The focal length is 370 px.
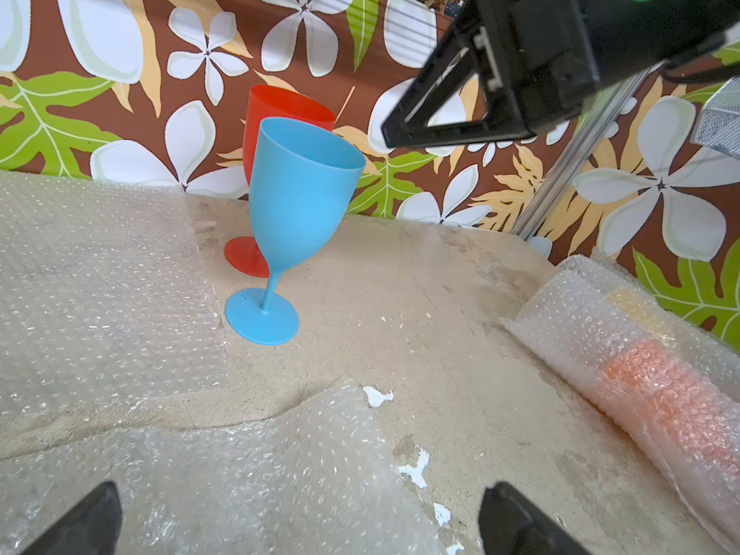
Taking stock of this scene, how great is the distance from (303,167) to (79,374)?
0.684 feet

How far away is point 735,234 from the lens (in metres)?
0.662

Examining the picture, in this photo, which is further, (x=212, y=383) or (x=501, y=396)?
(x=501, y=396)

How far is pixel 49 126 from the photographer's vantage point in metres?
0.390

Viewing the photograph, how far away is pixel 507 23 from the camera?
0.189 metres

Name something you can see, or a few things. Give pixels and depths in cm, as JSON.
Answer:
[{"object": "flat bubble wrap sheet", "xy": [235, 519], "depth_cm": 21.3}]

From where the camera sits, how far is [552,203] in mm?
881

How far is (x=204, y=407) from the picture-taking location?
10.16 inches

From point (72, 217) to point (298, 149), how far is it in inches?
10.04

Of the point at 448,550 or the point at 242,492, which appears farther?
the point at 448,550

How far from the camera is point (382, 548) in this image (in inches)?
9.55

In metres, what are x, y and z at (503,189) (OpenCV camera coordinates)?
(0.260, -0.165, 0.831)

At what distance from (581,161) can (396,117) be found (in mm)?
733

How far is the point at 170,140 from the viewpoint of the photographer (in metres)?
0.466

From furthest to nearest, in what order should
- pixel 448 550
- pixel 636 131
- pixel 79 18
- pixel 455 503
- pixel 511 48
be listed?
1. pixel 636 131
2. pixel 79 18
3. pixel 455 503
4. pixel 448 550
5. pixel 511 48

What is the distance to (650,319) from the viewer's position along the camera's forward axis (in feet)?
1.694

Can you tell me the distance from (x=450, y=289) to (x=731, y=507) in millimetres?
317

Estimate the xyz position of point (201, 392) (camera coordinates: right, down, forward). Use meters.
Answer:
(-0.130, 0.083, 0.266)
